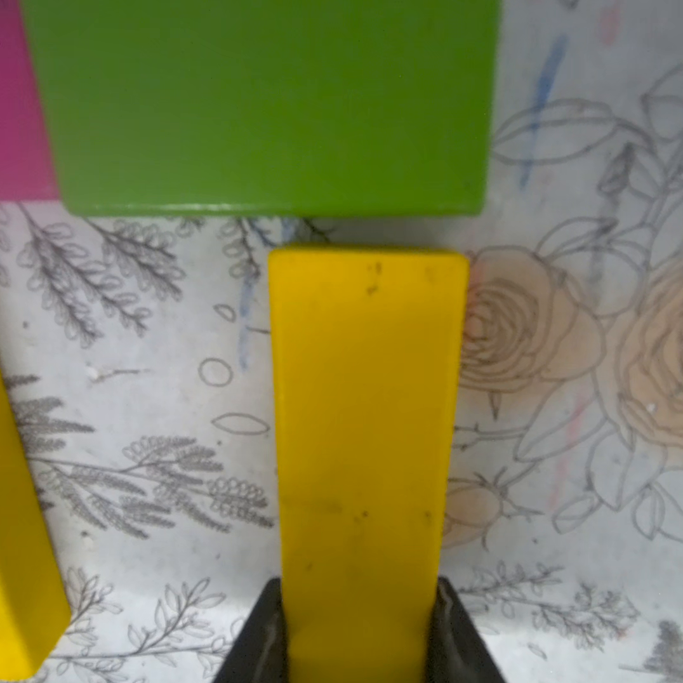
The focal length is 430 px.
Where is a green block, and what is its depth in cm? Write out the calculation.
Pixel: (233, 94)
Endpoints: (41, 96), (490, 96)
Size in the image = 490 − 41 = 449 px
Physical size ≈ 6.0 cm
Depth = focal length × physical size ÷ size in the image = 430 × 6.0 ÷ 449 = 5.7 cm
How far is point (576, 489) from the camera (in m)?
0.091
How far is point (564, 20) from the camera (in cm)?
6.5
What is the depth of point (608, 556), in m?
0.095
